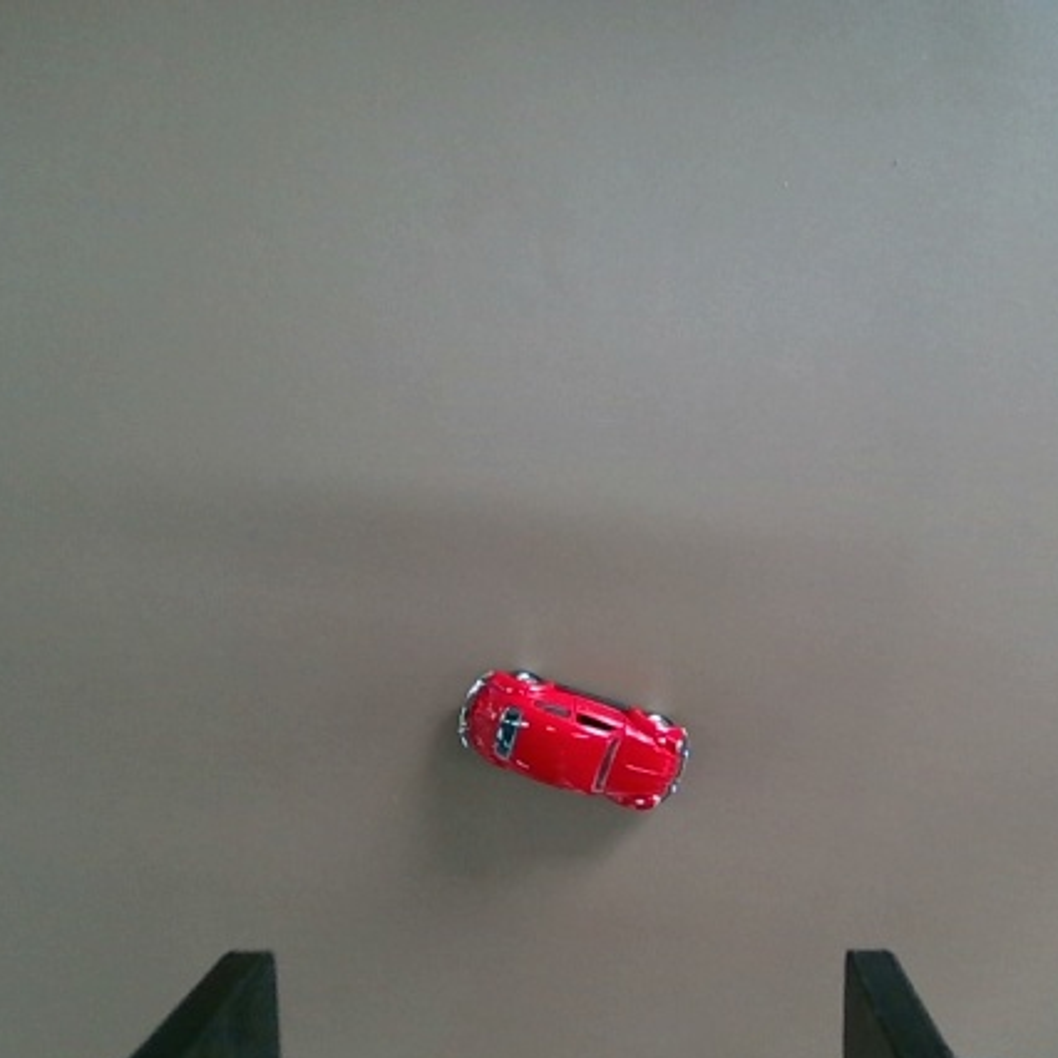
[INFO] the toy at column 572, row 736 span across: 1.8 inches
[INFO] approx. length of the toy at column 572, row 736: 4.3 inches
